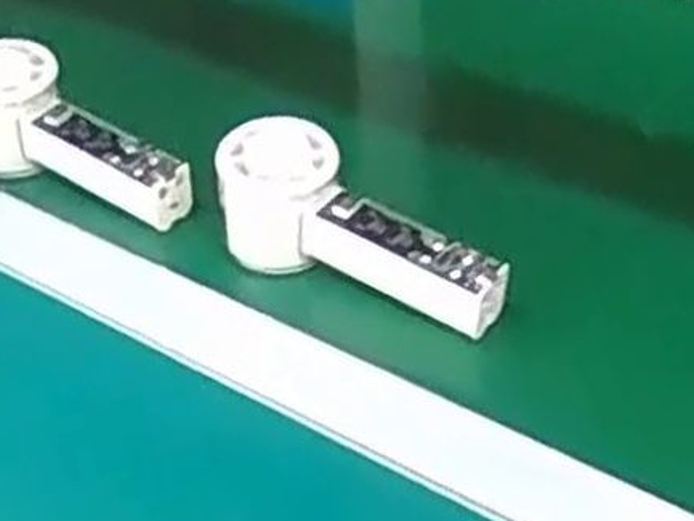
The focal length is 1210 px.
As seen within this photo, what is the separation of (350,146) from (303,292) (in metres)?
0.371

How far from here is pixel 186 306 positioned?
59.5 centimetres

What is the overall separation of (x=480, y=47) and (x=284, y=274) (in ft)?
1.376

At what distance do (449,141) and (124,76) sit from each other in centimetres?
26.4

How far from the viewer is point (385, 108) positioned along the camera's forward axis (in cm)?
95.3

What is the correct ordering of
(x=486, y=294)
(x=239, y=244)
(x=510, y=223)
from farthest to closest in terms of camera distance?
(x=510, y=223), (x=239, y=244), (x=486, y=294)

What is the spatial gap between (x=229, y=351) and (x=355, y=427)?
7.1cm

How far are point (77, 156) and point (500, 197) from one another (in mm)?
431

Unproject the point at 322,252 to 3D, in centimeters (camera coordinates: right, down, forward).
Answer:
(-1.2, -0.4, 58.9)

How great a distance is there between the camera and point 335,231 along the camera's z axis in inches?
22.83

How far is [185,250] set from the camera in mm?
641

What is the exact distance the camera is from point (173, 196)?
0.631 meters

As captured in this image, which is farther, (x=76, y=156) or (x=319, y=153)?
(x=76, y=156)

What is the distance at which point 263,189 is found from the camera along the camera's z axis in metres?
0.566

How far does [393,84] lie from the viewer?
0.949 meters

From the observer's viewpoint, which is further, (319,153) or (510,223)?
(510,223)

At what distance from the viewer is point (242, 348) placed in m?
0.576

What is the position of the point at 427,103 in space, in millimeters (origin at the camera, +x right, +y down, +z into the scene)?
(63, -124, 949)

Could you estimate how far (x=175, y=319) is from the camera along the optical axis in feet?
1.961

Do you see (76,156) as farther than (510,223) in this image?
No

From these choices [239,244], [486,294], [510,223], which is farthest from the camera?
[510,223]

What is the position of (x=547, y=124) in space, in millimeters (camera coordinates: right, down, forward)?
(144, -98, 862)

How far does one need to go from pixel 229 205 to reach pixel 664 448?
0.551 metres
